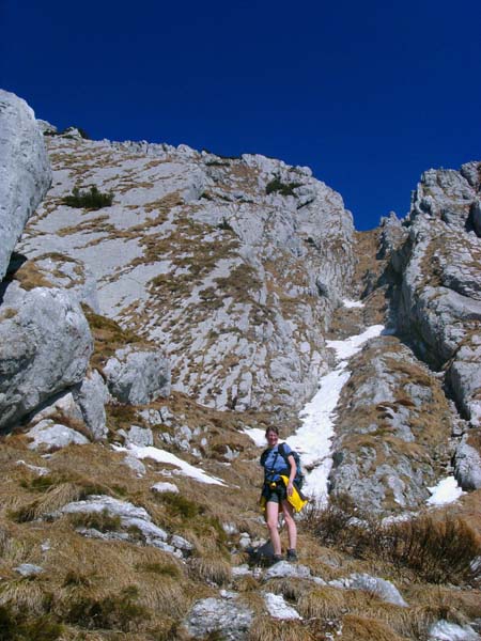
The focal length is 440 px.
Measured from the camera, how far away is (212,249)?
55250 millimetres

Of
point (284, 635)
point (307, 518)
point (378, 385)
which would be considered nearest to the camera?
point (284, 635)

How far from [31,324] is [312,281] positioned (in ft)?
177

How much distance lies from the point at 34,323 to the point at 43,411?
353cm

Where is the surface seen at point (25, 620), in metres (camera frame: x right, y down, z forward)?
(-2.44, 3.39, 4.96)

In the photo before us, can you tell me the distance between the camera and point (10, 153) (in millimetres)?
15617

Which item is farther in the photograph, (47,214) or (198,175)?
(198,175)

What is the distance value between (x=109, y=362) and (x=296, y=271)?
148 feet

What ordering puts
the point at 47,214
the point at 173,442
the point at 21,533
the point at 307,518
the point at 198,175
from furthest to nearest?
the point at 198,175 > the point at 47,214 > the point at 173,442 > the point at 307,518 > the point at 21,533

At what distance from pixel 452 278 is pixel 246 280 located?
77.4 feet

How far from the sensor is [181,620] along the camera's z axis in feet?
19.0

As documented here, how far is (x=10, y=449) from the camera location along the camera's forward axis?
12.8 metres

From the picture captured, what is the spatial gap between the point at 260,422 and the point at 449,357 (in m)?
21.1

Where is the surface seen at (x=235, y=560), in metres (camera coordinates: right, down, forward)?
(-0.10, 4.76, 8.69)

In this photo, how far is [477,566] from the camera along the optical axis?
9039 mm

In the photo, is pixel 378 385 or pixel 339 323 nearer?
pixel 378 385

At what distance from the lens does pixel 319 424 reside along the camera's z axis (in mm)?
37312

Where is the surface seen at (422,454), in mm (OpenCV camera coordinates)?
(13028, 9589, 31328)

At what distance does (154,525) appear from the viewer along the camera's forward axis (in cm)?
886

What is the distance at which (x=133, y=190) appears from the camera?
227 ft

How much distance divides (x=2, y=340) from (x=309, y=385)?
3349 centimetres

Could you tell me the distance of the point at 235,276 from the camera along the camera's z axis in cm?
5038

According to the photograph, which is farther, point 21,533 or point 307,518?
point 307,518
